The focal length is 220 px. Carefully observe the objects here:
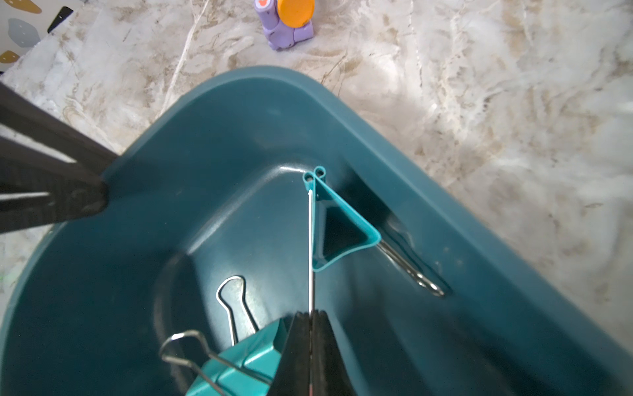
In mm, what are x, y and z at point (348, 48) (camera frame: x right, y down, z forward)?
(27, -99, 159)

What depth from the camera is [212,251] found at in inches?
5.60

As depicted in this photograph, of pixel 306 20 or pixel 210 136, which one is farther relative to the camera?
pixel 306 20

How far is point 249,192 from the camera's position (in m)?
0.143

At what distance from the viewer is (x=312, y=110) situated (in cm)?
8.4

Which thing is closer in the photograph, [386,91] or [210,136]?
[210,136]

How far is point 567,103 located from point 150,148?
204 mm

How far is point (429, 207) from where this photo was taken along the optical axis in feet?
0.199

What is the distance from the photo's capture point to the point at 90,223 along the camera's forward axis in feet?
0.331

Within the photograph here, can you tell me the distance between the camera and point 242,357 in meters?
0.105

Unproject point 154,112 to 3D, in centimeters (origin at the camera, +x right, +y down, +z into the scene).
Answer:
(-14.1, -7.0, 19.9)

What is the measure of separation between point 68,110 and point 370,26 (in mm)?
319

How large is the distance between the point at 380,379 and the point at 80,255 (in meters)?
0.151

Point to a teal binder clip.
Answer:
[342,220]

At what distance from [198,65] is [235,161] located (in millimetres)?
132

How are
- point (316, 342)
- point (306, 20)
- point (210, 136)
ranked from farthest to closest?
point (306, 20), point (210, 136), point (316, 342)

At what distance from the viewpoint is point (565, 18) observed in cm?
12.4

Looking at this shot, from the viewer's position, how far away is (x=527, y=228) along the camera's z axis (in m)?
0.105
